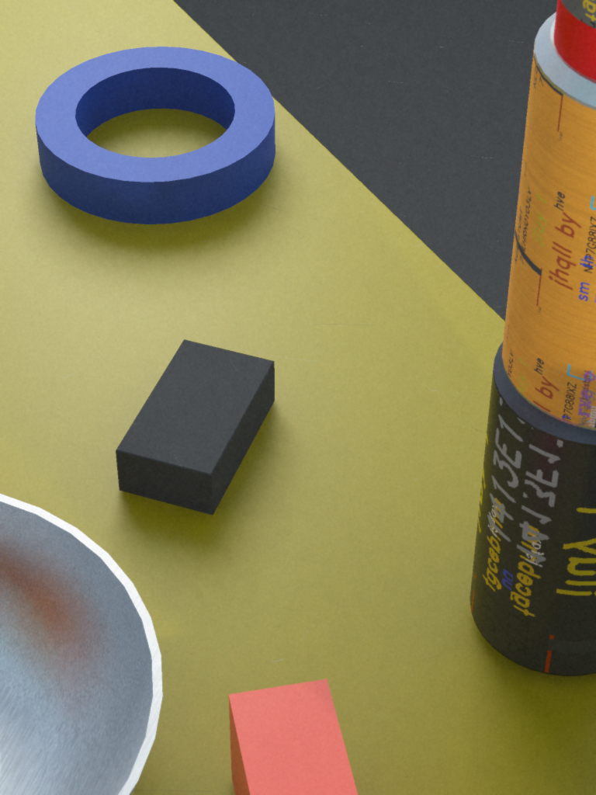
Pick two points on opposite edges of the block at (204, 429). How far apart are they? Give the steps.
True span ≈ 4.4 cm
Edge pixels: (147, 399), (246, 452)
Span in the image = √((246 − 147)² + (452 − 399)²) = 112 px
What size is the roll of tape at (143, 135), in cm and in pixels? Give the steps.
True span ≈ 11.2 cm
Edge pixels: (36, 135), (275, 135)
Span in the image = 275 − 36 = 239 px
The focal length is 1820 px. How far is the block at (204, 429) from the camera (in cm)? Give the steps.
Depth = focal length × true span / span in the image = 1820 × 4.4 / 112 = 71.5 cm
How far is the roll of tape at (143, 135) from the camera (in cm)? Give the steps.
Depth = focal length × true span / span in the image = 1820 × 11.2 / 239 = 85.3 cm
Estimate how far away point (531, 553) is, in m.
0.606
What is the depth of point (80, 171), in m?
0.830
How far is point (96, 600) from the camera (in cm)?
62.8
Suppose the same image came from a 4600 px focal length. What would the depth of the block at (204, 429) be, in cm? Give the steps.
Depth = focal length × true span / span in the image = 4600 × 4.4 / 112 = 180.7 cm
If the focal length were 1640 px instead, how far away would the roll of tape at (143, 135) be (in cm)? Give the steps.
Depth = focal length × true span / span in the image = 1640 × 11.2 / 239 = 76.9 cm
